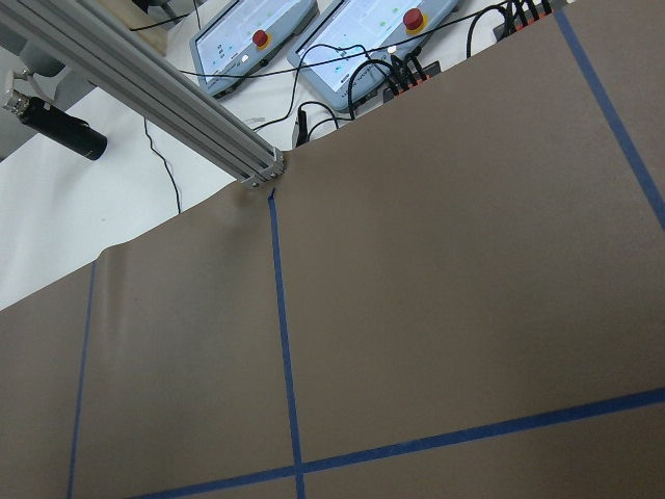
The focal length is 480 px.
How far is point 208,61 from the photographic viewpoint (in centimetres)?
102.5

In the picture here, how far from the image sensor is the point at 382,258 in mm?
533

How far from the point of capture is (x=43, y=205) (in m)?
1.282

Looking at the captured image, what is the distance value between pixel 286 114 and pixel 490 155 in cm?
46.6

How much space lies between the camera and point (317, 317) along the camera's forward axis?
553mm

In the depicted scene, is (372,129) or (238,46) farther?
(238,46)

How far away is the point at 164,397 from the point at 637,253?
57.2 centimetres

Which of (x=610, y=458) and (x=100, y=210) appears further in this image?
(x=100, y=210)

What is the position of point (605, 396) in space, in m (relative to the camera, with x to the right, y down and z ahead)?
(0.214, 0.117, 0.378)

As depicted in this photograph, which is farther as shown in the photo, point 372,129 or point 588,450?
point 372,129

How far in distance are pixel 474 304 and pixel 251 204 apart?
13.80 inches

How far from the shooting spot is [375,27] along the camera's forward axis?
77.4 centimetres

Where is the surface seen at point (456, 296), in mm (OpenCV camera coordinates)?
(121, 48, 473)

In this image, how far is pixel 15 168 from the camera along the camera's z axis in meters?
1.477

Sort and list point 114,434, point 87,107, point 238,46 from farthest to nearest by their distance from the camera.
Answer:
point 87,107 > point 238,46 > point 114,434

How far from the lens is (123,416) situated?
2.211ft

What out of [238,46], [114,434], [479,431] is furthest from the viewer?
[238,46]

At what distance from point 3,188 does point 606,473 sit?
1688mm

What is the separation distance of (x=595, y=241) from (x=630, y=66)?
18.0cm

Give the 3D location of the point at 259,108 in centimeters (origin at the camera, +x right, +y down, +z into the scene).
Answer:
(-14.3, -26.7, 92.0)

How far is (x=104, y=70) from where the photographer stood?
477 mm

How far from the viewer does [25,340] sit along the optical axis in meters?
0.890

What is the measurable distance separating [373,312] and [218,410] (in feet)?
0.767
